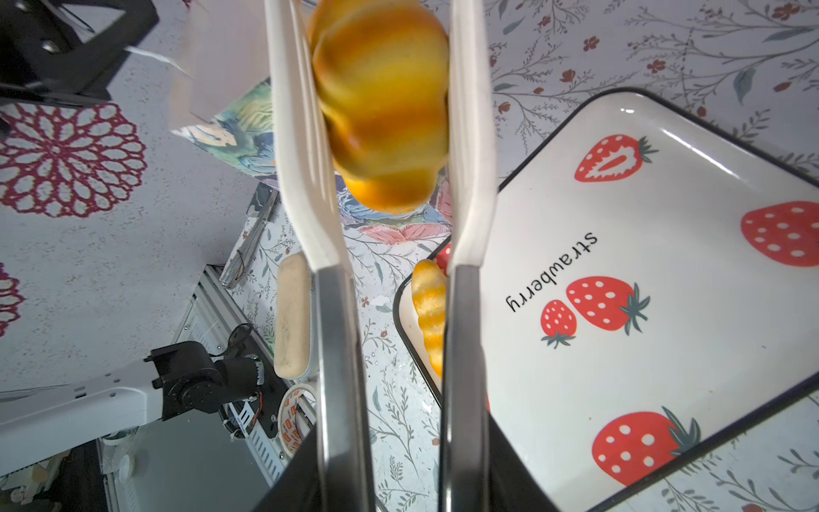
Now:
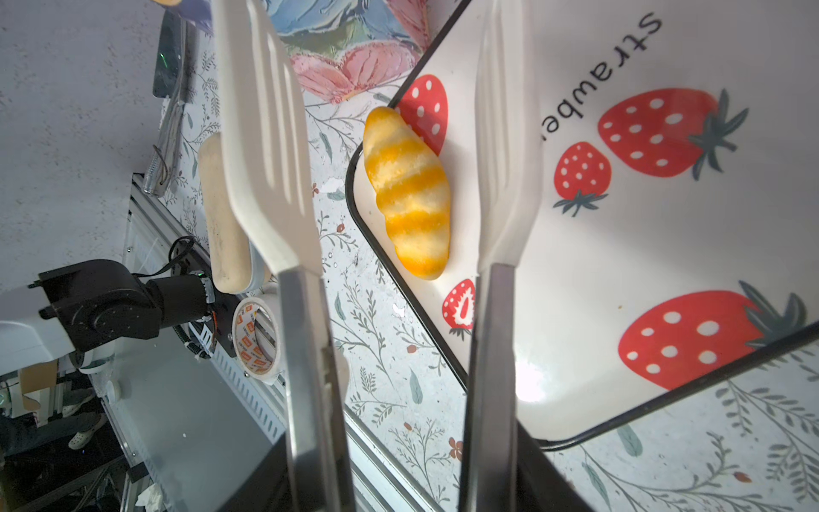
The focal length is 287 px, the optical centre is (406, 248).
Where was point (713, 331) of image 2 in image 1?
[651, 442]
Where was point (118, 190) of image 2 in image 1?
[191, 277]
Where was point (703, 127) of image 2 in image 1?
[627, 303]
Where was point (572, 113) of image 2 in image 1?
[550, 280]
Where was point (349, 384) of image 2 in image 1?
[379, 471]
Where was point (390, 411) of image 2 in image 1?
[414, 500]
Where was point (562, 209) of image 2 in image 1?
[547, 342]
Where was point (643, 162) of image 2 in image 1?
[595, 318]
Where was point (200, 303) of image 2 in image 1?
[252, 384]
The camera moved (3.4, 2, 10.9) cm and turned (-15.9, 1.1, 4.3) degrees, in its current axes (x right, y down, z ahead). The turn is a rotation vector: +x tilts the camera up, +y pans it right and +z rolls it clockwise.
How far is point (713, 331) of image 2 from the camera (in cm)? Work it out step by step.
Match in image 1: (651, 442)
Lens distortion: small, but non-square pixels can throw off triangulation
Depth: about 15.8 cm
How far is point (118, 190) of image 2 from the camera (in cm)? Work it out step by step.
Match in image 1: (191, 277)
Lens distortion: small
Corrected for the turn = (191, 277) rotated by (15.9, -1.1, -4.3) degrees = (181, 213)
Shift in x = 181 - 118 = 63 px
Pixels from centre = 181 - 406 = -225 px
Depth = (focal length * move right - pixels from centre * move ahead) / shift = (287 * 3.4 - (-225) * 10.9) / 63 = (975.8 - (-2452.5)) / 63 = 3428.3 / 63 = 54.4 cm
